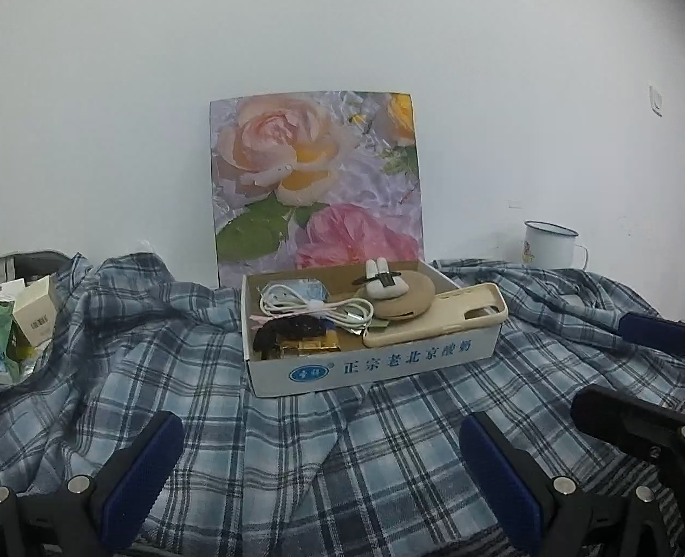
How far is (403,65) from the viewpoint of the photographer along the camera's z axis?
45.6 centimetres

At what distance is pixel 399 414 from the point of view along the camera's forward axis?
0.240 metres

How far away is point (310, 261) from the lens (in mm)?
455

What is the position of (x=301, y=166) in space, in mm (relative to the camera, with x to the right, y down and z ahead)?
(-54, -156, 440)

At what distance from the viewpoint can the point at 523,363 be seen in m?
0.290

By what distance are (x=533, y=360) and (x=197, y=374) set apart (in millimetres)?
333

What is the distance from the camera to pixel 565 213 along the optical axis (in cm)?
61.1

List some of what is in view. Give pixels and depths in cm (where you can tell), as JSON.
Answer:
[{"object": "white cable", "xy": [317, 305]}, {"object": "beige phone case", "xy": [442, 319], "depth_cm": 32.3}]

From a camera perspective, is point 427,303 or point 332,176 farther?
point 332,176

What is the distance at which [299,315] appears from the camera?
32.2 centimetres

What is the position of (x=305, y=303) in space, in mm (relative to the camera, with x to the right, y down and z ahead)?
(-38, 25, 341)

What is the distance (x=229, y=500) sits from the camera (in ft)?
0.519

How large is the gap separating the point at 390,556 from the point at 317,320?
229 mm

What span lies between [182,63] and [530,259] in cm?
64.2

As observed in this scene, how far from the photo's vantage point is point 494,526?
133 millimetres

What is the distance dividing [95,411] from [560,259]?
0.652 metres

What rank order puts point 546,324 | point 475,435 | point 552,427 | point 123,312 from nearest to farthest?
point 475,435 < point 552,427 < point 123,312 < point 546,324

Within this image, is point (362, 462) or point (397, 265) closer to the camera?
point (362, 462)
